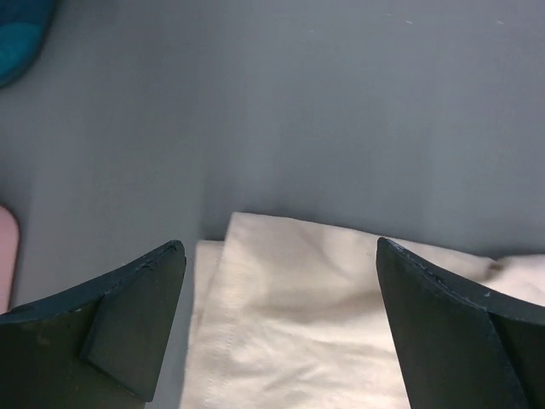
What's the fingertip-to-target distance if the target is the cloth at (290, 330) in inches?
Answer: About 3.3 in
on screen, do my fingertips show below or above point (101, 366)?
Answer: Above
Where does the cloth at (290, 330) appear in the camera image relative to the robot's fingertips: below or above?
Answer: Below
